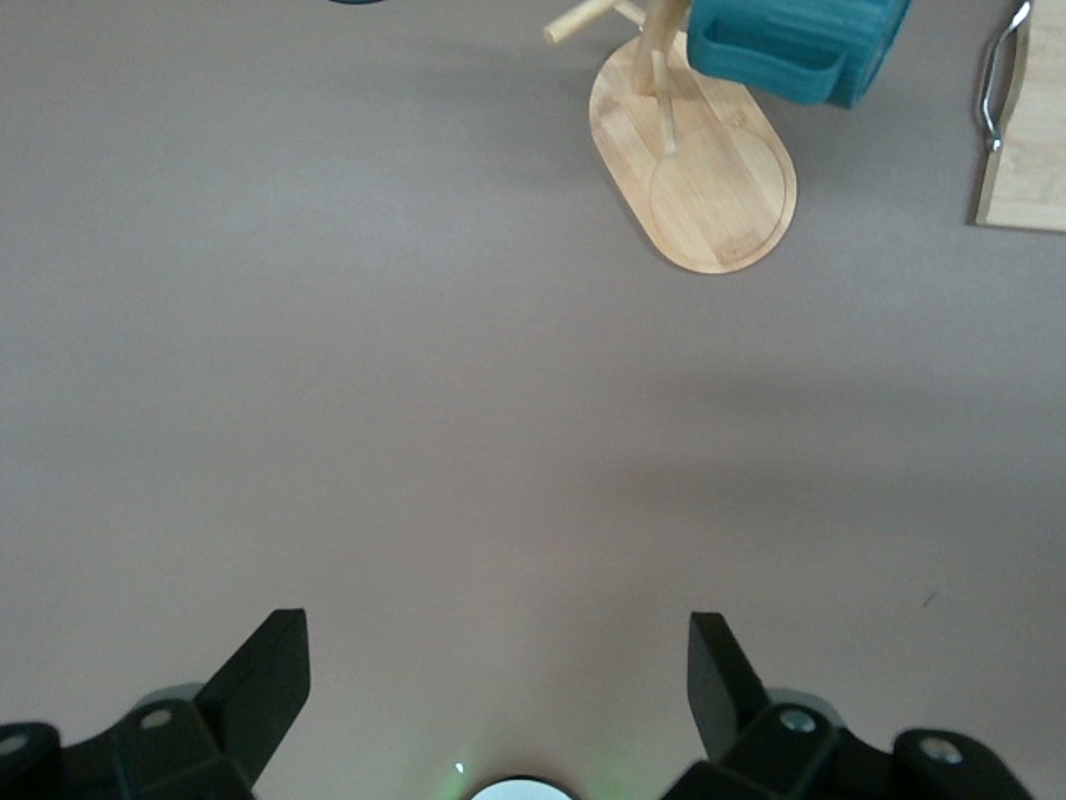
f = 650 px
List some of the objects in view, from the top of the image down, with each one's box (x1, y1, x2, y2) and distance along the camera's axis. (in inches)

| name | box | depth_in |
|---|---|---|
| teal mug | [688, 0, 911, 108] | 12.9 |
| wooden mug rack | [545, 0, 796, 273] | 22.4 |

